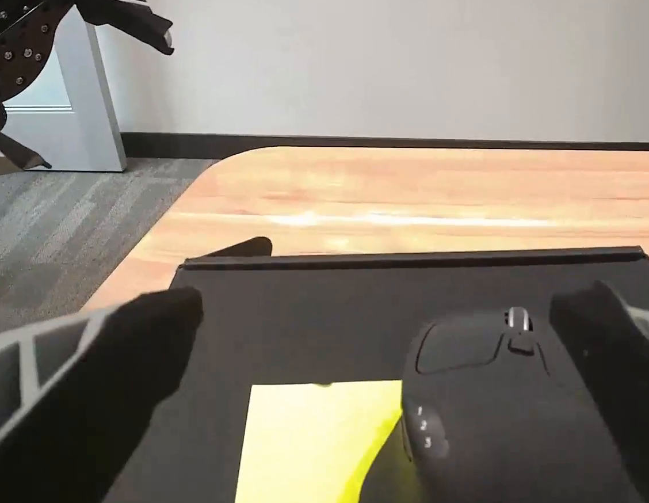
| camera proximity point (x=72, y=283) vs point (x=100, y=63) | Point (x=72, y=283). |
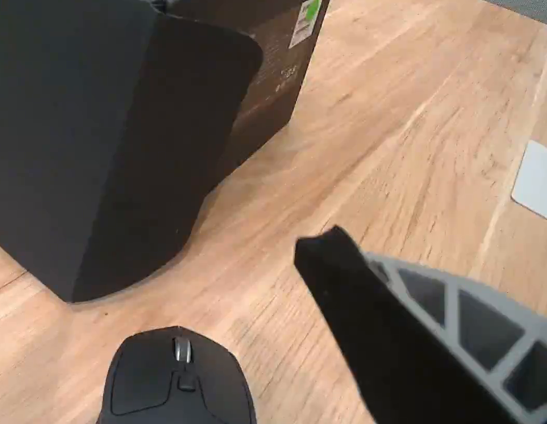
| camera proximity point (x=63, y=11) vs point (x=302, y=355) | Point (x=63, y=11). |
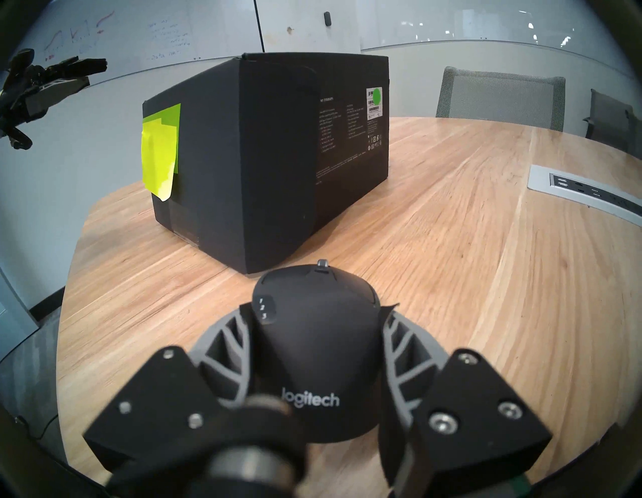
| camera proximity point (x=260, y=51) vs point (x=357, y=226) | Point (x=357, y=226). |
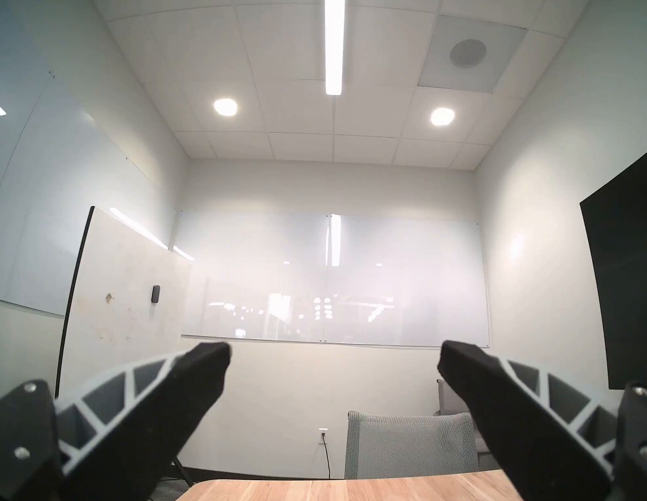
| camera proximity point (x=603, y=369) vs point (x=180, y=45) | Point (x=603, y=369). |
